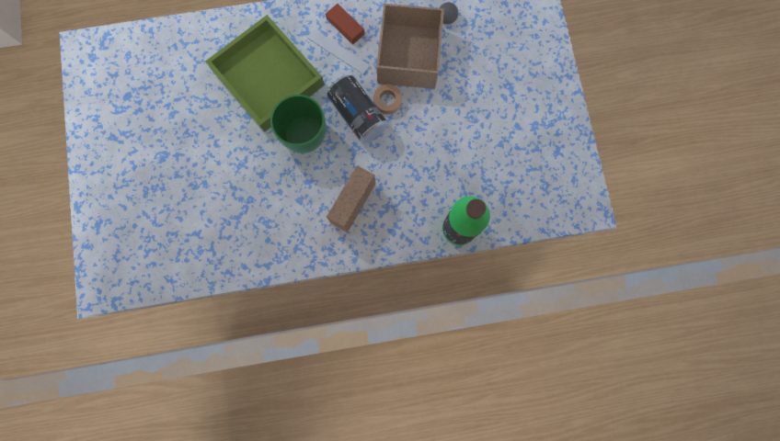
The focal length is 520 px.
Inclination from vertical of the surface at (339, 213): 90 deg
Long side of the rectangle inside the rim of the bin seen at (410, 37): 12.7 cm
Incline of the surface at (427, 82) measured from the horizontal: 90 deg
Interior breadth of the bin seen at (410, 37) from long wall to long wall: 11.0 cm
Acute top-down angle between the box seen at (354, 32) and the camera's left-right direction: 46 deg
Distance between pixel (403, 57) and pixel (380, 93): 9.8 cm
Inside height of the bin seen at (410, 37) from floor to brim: 6.8 cm
